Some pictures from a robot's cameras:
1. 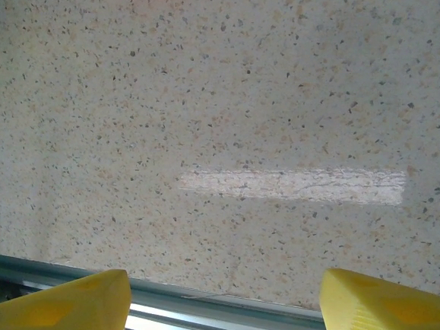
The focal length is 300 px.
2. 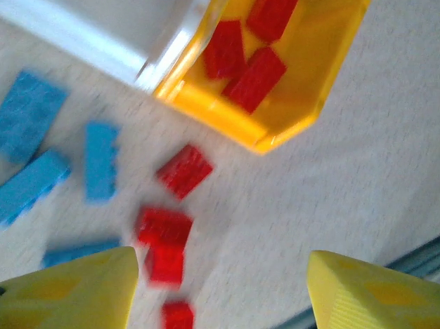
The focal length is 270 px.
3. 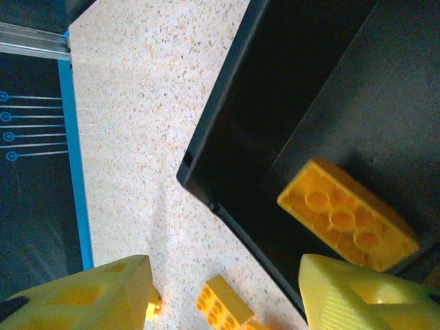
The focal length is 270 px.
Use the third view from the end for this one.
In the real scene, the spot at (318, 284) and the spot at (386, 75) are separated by 14 cm, point to point.
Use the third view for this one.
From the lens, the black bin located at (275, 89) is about 14 cm away.
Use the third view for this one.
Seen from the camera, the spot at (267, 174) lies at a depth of 20 cm.
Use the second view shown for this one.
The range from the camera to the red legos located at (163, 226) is 25 cm.
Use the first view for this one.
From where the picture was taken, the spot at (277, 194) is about 19 cm away.
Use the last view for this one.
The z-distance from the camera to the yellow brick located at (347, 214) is 14 cm.
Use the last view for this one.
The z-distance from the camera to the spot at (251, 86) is 13 cm.
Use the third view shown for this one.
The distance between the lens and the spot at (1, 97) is 49 cm.
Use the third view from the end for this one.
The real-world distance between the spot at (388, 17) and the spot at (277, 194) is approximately 11 cm.
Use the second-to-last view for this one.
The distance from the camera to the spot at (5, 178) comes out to 21 cm.
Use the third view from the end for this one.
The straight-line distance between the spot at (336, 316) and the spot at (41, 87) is 25 cm.
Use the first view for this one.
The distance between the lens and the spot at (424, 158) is 15 cm.
